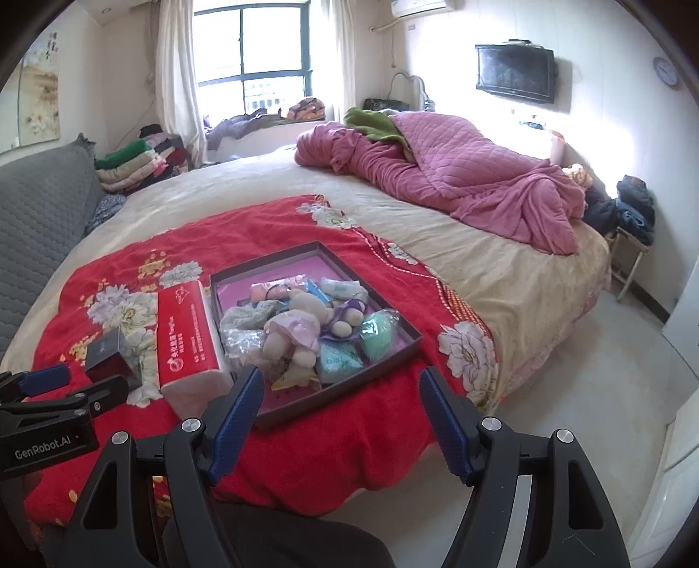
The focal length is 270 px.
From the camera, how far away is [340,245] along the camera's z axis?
56.2 centimetres

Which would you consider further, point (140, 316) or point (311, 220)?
point (311, 220)

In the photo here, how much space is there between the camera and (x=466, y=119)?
98.7 centimetres

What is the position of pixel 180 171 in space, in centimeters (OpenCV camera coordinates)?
(-128.9, -100.1, 166.2)

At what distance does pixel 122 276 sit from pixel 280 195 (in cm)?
58.9

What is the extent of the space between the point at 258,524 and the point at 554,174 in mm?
1137

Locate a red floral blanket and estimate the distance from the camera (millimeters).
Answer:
(350, 437), 263 millimeters

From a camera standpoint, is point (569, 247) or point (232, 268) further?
point (569, 247)

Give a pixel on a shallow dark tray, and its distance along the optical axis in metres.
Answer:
(411, 339), 0.352 metres

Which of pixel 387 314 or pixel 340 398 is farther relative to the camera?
pixel 387 314

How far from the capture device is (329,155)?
1077 millimetres

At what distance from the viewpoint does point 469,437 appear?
71 millimetres

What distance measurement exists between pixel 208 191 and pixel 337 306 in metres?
1.043

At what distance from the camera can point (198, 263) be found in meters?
0.555

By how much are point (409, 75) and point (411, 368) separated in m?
3.535

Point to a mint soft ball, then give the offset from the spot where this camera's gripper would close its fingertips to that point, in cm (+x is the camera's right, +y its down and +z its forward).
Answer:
(378,334), offset (4.0, 0.6, 19.2)

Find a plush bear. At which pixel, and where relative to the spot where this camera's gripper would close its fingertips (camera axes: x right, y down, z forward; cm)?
(297,326), offset (-4.9, -0.9, 14.5)

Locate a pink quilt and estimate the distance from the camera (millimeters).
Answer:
(459, 175), 724 millimeters

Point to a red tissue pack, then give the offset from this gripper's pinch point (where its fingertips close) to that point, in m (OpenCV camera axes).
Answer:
[188,332], offset (-0.180, 0.002, 0.143)

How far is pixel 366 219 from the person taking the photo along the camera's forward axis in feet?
2.322

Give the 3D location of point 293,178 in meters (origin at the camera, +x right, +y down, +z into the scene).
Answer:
(-0.221, -0.526, 1.074)

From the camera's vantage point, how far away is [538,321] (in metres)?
0.418

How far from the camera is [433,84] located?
215.6cm
